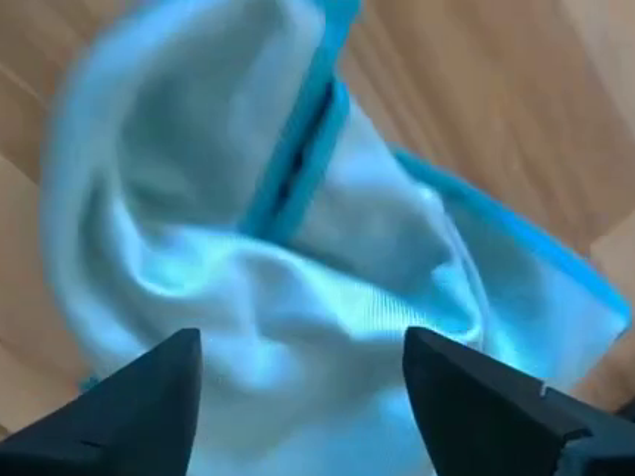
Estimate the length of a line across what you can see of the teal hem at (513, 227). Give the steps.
Actual span ≈ 9.4 cm
Edges: (407, 152), (631, 312)
Apparent span = √((631 - 407)² + (312 - 152)²) = 275 px
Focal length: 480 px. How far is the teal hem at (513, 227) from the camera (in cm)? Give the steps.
Depth = focal length · actual span / apparent span = 480 · 9.4 / 275 = 16.4 cm
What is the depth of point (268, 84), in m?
0.129
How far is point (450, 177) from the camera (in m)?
0.163
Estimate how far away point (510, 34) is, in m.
0.151
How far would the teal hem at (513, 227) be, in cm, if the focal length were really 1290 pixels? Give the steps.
Depth = focal length · actual span / apparent span = 1290 · 9.4 / 275 = 44.1 cm
